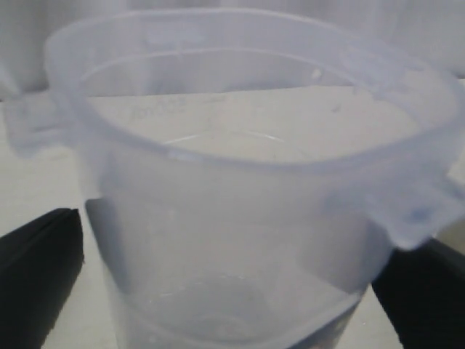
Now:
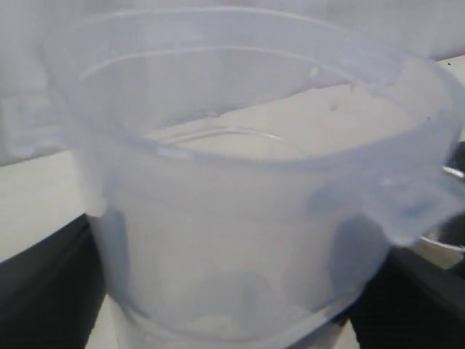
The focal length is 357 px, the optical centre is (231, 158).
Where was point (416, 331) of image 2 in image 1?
on the gripper
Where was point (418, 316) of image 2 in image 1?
on the gripper
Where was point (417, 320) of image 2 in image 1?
on the gripper
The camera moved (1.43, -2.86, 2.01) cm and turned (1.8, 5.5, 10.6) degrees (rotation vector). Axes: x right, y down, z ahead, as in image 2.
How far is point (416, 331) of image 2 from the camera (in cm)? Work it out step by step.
In image 1: it moves with the camera, so can't triangulate
Estimated depth ≈ 8.1 cm
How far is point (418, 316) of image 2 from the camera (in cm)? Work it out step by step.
In image 1: it moves with the camera, so can't triangulate
Estimated depth ≈ 8.0 cm
